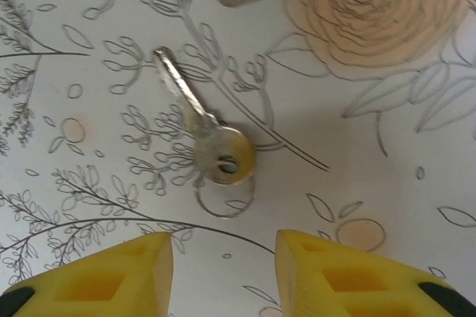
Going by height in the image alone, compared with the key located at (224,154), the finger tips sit lower.
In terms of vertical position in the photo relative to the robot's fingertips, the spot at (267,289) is further down.
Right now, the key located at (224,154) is 2.6 cm from the gripper tips.
